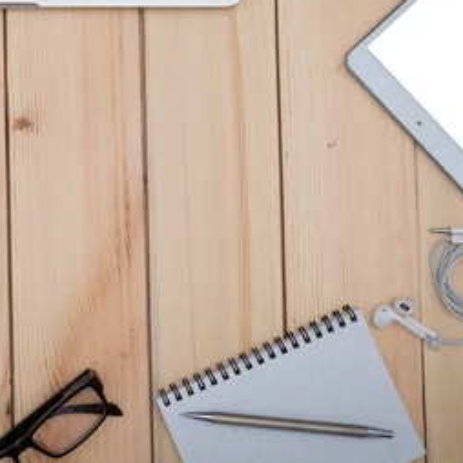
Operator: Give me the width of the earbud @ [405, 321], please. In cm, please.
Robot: 1.7 centimetres
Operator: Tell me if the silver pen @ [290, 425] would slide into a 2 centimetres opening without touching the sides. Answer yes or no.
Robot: yes
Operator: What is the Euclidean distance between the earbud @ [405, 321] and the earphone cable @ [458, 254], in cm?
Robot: 6.0 centimetres
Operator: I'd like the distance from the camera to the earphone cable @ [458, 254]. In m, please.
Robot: 0.890 metres
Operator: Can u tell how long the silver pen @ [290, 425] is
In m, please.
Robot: 0.145 metres
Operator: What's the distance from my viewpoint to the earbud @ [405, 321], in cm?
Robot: 89.1 centimetres
